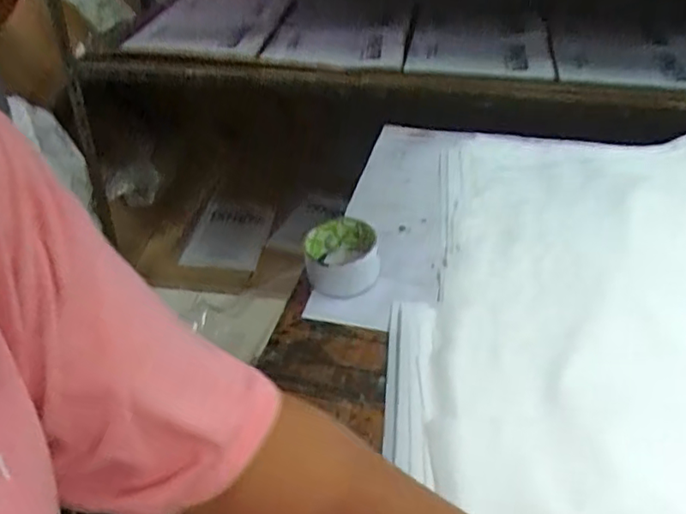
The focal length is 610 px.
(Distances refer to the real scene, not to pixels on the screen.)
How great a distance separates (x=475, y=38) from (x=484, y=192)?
863 mm

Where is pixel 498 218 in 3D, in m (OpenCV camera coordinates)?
(0.193, -0.047, 0.757)

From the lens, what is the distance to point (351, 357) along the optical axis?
609 mm

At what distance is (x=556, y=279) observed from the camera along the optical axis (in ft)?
2.284

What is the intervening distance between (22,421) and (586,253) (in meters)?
0.618

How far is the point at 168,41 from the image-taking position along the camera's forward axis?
169.1cm

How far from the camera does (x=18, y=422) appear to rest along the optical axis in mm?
249

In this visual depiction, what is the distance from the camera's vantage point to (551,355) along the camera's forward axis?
63.0cm

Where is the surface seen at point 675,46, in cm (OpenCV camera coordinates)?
(73.2, -46.4, 134.8)

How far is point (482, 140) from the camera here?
97.6 centimetres

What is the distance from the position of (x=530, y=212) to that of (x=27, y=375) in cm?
62.8

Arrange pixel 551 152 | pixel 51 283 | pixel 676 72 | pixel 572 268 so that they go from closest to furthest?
pixel 51 283, pixel 572 268, pixel 551 152, pixel 676 72

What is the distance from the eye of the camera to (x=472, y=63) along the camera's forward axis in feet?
5.517

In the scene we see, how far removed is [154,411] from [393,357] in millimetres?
334

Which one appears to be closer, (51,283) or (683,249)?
(51,283)

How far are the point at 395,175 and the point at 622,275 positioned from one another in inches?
13.75

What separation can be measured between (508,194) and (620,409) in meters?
0.323

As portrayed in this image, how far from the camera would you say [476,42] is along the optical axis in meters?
1.520

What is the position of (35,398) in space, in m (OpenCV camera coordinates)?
(-0.128, 0.059, 0.255)

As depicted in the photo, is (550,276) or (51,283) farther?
(550,276)

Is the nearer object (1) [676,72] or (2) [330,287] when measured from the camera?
(2) [330,287]

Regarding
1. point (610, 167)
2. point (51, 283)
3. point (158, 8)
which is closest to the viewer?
point (51, 283)

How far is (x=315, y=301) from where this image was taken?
0.661m
